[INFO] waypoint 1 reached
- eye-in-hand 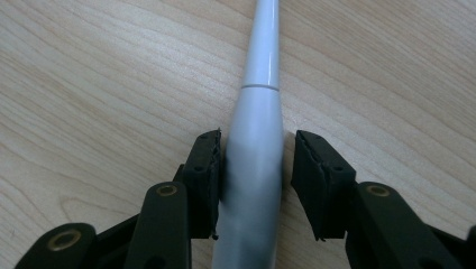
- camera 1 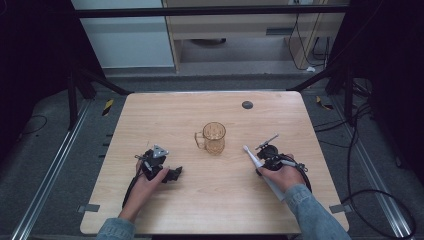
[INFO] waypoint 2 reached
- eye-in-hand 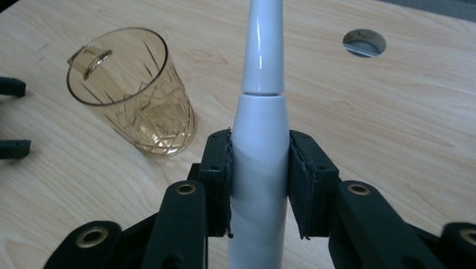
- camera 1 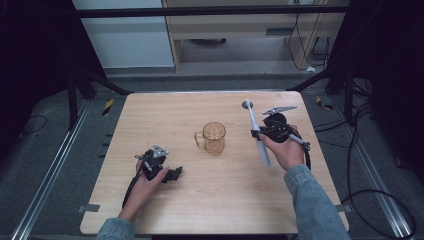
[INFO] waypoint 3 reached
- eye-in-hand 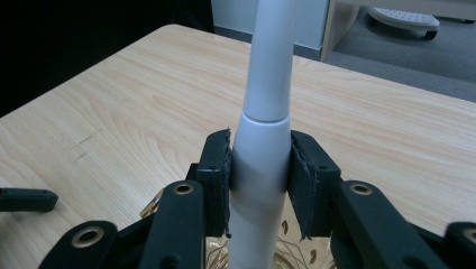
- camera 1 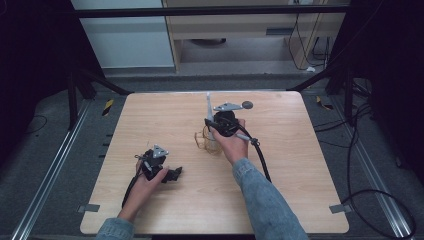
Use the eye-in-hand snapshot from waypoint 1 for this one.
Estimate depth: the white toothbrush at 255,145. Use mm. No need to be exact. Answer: It's roughly 83 mm from the lens.
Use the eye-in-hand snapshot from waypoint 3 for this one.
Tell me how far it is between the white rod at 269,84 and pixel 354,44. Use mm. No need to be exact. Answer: Just about 1693 mm.
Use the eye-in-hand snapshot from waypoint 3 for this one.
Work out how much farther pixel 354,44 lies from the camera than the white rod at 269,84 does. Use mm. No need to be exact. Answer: Roughly 1434 mm farther from the camera.
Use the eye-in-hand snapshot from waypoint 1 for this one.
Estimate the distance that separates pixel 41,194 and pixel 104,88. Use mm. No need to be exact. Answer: roughly 57 mm
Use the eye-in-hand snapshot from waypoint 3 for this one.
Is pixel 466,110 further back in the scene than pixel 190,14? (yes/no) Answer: No
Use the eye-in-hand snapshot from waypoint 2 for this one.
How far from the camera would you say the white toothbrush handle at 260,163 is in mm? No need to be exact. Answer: Roughly 87 mm.
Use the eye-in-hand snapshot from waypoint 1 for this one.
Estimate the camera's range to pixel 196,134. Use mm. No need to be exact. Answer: About 113 mm.
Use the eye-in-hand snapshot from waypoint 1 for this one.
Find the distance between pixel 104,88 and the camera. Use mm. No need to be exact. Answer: Around 114 mm.
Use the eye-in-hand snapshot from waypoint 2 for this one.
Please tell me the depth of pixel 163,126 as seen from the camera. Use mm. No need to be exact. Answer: I'd estimate 206 mm.
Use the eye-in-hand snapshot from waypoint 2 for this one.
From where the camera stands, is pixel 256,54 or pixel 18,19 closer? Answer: The nearer one is pixel 256,54.
